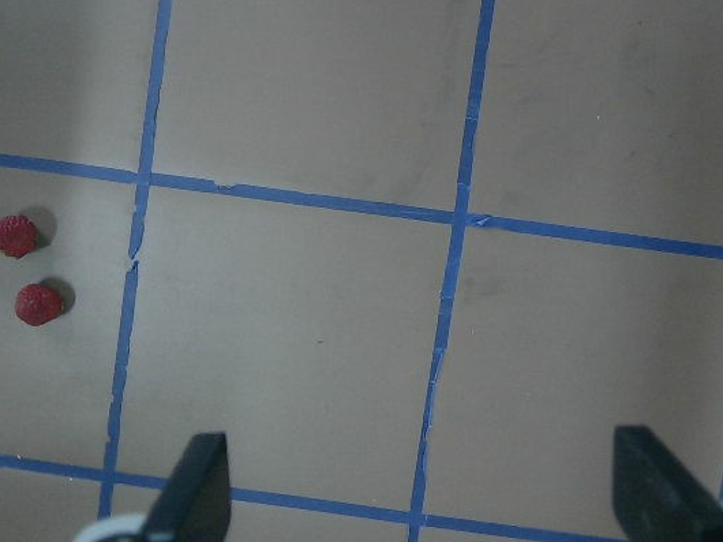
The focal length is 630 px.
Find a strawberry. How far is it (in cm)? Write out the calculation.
Position in the image: (14, 234)
Edge pixels: (0, 250), (29, 221)
Size in pixels = √((29 - 0)² + (250 - 221)²) = 41 px
Real size ≈ 2.9 cm
Distance from the camera = focal length × real size / size in pixels = 630 × 2.9 / 41 = 44.6 cm
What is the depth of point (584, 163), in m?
0.481
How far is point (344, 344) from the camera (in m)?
0.489
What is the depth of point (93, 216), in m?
0.489
